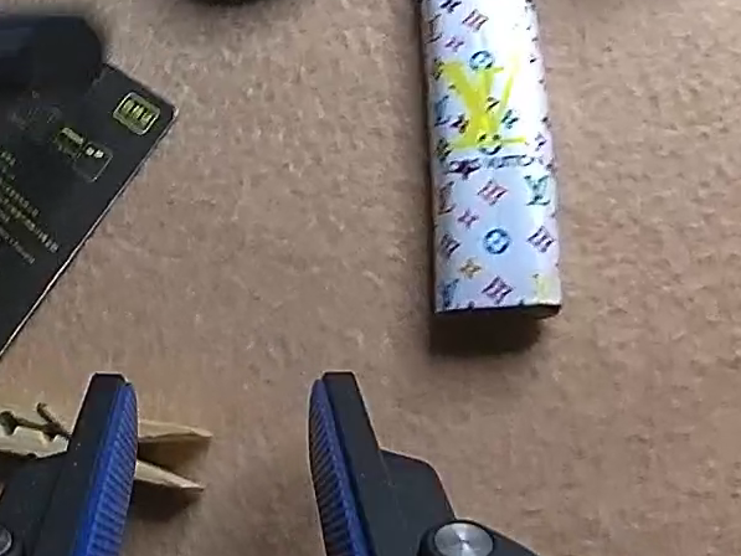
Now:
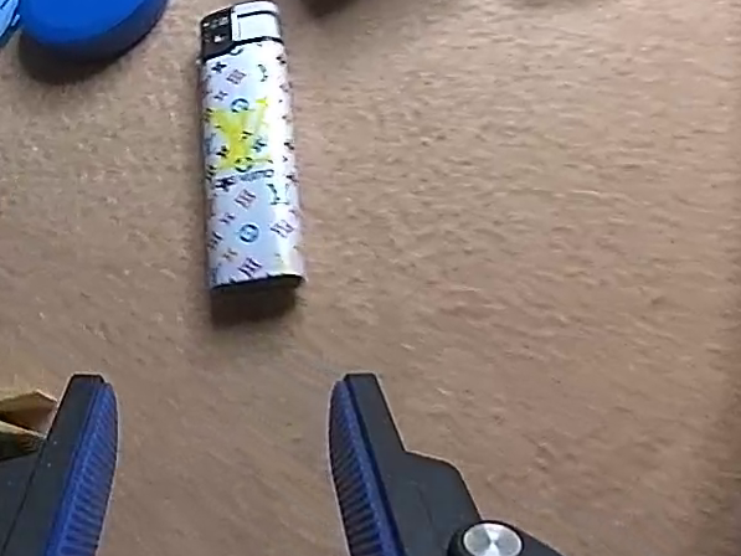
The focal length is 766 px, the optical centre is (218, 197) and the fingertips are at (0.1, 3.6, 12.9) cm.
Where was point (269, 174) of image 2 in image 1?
[525, 161]
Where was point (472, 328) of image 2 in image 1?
out of view
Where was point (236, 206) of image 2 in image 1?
[479, 202]
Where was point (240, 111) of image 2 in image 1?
[482, 68]
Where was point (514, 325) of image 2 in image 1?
out of view
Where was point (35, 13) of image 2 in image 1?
out of view
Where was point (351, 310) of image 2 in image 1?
[612, 350]
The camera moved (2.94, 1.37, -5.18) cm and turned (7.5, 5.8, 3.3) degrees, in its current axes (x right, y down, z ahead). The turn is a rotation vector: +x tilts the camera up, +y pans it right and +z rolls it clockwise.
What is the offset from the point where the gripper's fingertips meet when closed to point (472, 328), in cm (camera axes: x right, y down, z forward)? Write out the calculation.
In image 1: out of view, so can't triangulate
Estimated depth ≈ 16.8 cm
Right of the camera ≈ 5.9 cm
Down from the camera ≈ 3.0 cm
Offset = (right, down, depth) − fingertips = (5.9, 3.0, 16.8) − (0.1, 3.6, 12.9) = (5.8, -0.6, 3.9) cm
Between the fingers? no
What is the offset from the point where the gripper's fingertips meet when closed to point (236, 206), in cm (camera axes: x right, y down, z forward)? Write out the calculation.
In image 1: (479, 202)
Lens distortion: small
Corrected for the turn = (479, 202) rotated by (-7.5, -5.8, -3.3) degrees = (399, 289)
Disparity in x = 399 − 236 = 163 px
Pixels from centre = 399 − 218 = 181 px
Depth = (focal length × move right − pixels from centre × move ahead) ÷ disparity = (766 × 2.94 − 181 × (-5.18)) ÷ 163 = (2252.04 − (-937.58)) ÷ 163 = 3189.62 ÷ 163 = 19.6 cm
Right of the camera = (x − centre x) × depth ÷ focal length = (236 − 218) × 19.6 ÷ 766 = 0.5 cm
Down from the camera = (y − centre y) × depth ÷ focal length = (206 − 197) × 19.6 ÷ 766 = 0.2 cm
Offset = (right, down, depth) − fingertips = (0.5, 0.2, 19.6) − (0.1, 3.6, 12.9) = (0.4, -3.4, 6.7) cm
Between the fingers? no
